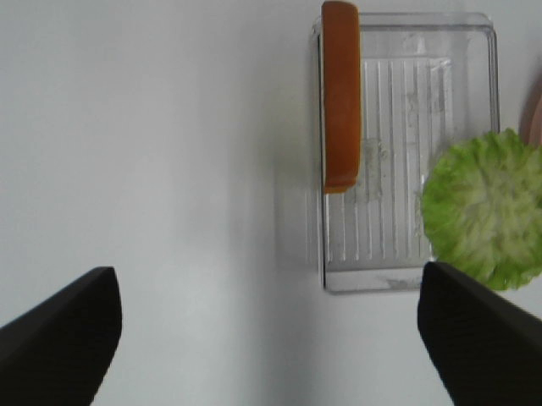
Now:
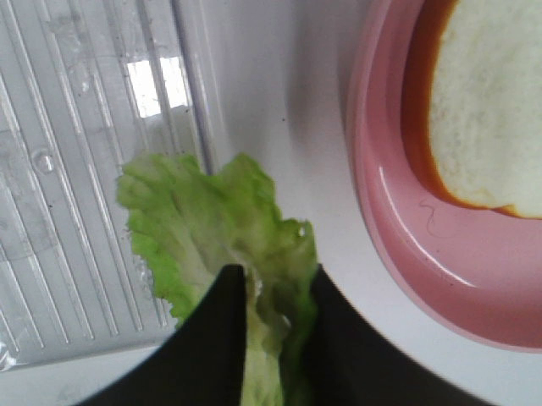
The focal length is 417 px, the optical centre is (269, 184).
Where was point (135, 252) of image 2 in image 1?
[416, 206]
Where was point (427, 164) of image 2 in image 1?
out of view
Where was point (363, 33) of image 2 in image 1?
[535, 110]
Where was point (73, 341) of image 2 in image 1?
[374, 254]
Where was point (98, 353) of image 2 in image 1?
[386, 264]
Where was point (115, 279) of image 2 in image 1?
[403, 220]
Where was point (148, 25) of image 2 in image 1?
[440, 102]
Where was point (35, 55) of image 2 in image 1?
[393, 108]
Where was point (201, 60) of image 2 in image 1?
[459, 118]
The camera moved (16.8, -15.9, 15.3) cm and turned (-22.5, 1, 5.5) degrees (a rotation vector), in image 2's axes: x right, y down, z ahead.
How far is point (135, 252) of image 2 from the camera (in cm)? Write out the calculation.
In image 1: (416, 206)
Lens distortion: small
Corrected for the turn = (416, 206) rotated by (22.5, -1, -5.5) degrees = (410, 22)
Disparity in x = 410 − 135 = 275 px
Pixels from centre = 410 − 269 = 141 px
Depth = (focal length × move right − pixels from centre × move ahead) / disparity = (417 × 16.8 − 141 × 15.3) / 275 = (7005.6 − 2157.3) / 275 = 4848.3 / 275 = 17.6 cm
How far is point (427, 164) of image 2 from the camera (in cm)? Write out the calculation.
In image 1: out of view, so can't triangulate
Depth ≈ 15.9 cm
